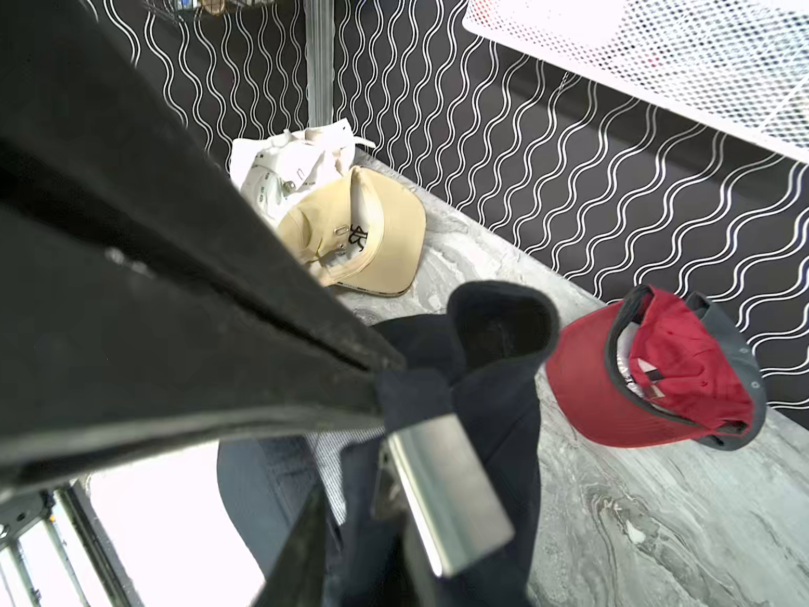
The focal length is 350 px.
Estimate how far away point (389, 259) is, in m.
0.58
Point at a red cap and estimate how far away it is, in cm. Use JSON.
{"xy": [683, 373], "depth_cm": 46.4}
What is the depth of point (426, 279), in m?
0.60
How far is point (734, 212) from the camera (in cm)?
45.8
